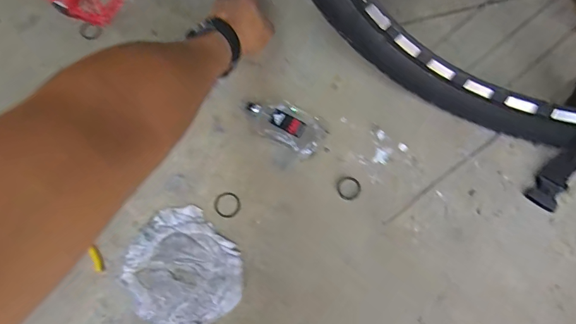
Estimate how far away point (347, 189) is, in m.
0.580
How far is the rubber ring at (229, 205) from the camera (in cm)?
58.2
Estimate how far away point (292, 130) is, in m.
0.581
